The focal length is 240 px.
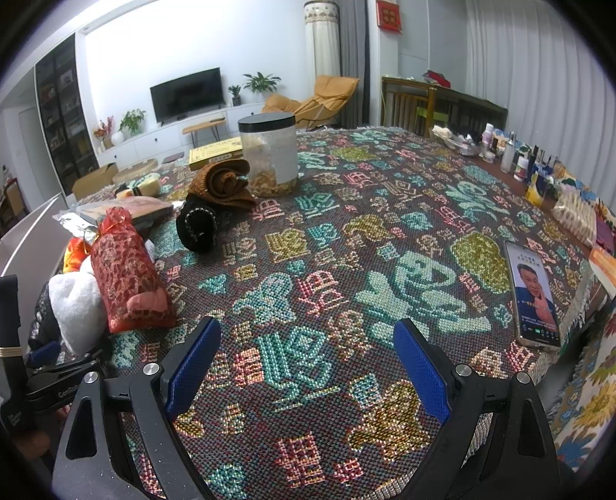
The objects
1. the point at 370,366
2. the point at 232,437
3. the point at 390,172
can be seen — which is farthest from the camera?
the point at 390,172

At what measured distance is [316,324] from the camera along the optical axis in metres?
0.197

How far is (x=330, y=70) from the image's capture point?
84.13 inches

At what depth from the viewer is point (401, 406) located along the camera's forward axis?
0.453 feet

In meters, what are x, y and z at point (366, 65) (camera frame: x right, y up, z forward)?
(0.671, 2.053, 1.905)

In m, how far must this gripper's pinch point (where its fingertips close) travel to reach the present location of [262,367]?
0.075

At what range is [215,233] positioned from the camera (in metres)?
0.273

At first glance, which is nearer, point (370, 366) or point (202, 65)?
point (370, 366)

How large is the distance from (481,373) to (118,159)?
3489 mm

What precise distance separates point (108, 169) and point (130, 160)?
0.324 metres

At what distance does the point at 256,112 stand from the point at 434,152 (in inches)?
102.82

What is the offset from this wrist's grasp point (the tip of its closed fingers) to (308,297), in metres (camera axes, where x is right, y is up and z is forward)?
(0.002, -0.004, 0.092)

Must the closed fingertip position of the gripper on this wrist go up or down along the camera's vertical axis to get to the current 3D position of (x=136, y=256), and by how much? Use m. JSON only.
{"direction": "up", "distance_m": 0.035}

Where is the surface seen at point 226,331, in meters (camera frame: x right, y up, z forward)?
(-0.069, -0.068, 0.195)

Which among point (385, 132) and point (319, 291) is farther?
point (385, 132)

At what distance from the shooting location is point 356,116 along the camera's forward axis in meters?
2.318

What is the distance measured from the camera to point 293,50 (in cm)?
212.0

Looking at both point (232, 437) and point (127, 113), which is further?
point (127, 113)

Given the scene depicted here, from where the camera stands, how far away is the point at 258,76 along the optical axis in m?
2.257

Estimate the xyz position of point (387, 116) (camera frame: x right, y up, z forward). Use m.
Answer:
(0.892, 1.493, 2.142)

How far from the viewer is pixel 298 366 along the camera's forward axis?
0.168 meters

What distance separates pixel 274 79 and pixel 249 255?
300.5 centimetres

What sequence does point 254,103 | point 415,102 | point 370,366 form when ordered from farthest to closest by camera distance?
1. point 254,103
2. point 415,102
3. point 370,366

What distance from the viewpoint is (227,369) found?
0.169m

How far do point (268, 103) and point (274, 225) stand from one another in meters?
2.188

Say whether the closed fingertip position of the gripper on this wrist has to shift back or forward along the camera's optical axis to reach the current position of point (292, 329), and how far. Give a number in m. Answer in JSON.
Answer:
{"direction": "forward", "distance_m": 0.065}

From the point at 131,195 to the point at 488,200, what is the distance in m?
0.681
